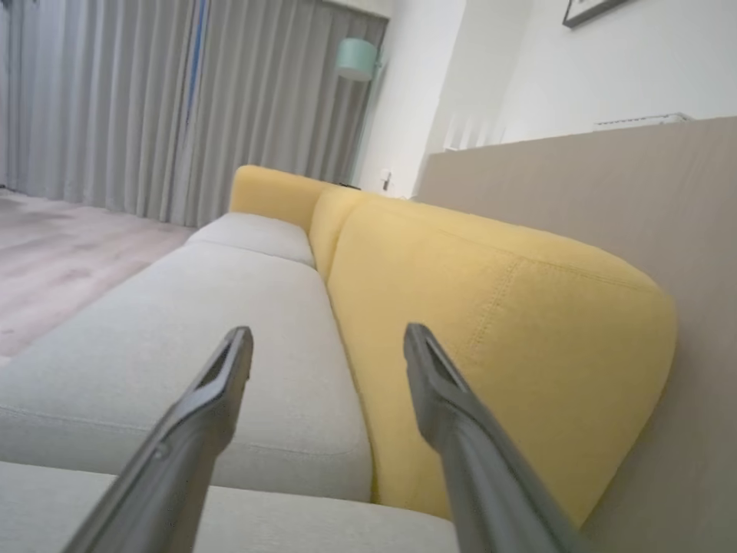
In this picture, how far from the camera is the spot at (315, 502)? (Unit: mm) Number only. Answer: 387
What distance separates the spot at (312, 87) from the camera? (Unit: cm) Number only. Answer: 331.3
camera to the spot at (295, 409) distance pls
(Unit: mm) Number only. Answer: 535
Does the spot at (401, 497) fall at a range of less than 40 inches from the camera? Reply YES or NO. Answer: YES.
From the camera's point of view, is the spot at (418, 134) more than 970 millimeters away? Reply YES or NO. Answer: YES.
